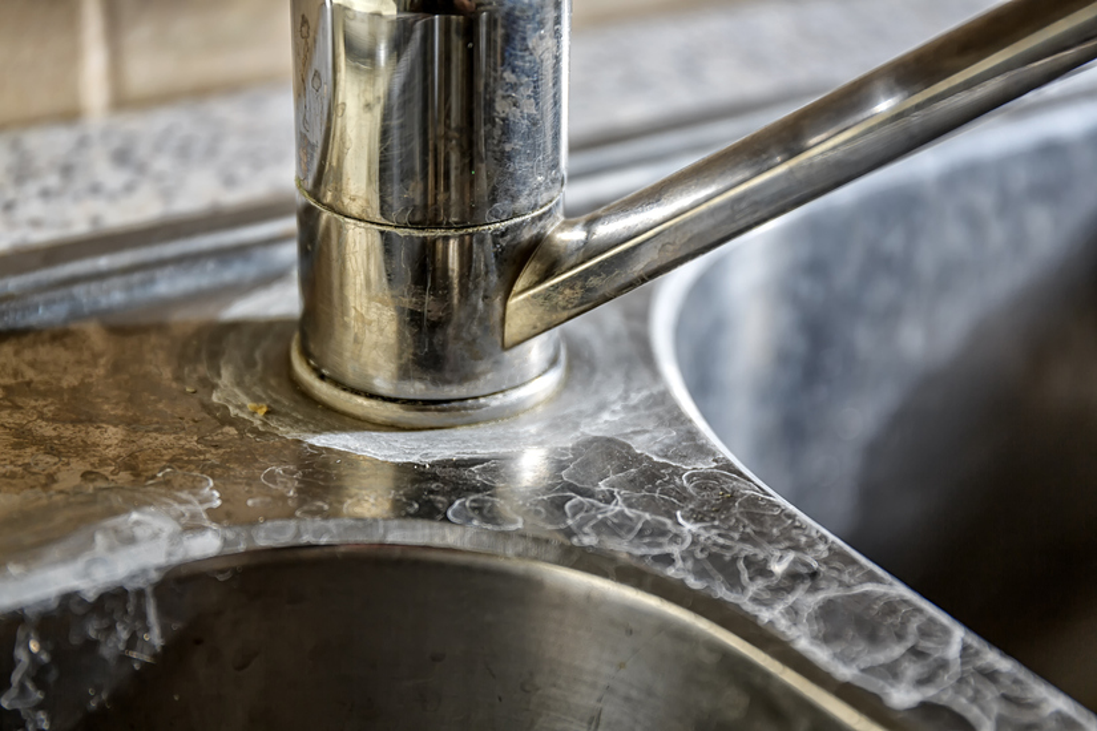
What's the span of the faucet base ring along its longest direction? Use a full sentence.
The object referred to as the faucet base ring is roughly 49 mm long.
